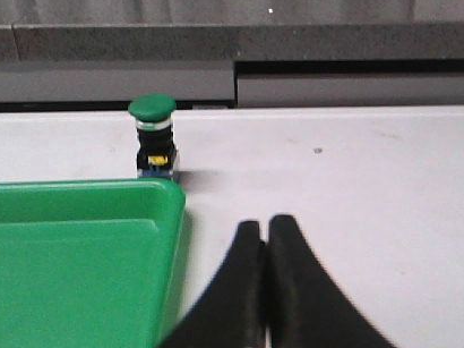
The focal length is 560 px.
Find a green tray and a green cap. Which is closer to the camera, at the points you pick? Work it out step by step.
Green tray: at (35, 282), depth ≈ 37.3 cm
Green cap: at (151, 107), depth ≈ 43.9 cm
Comparison: 37.3 < 43.9
Closer: green tray
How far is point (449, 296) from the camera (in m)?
0.359
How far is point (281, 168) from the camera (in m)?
0.499
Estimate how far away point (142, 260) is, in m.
0.392
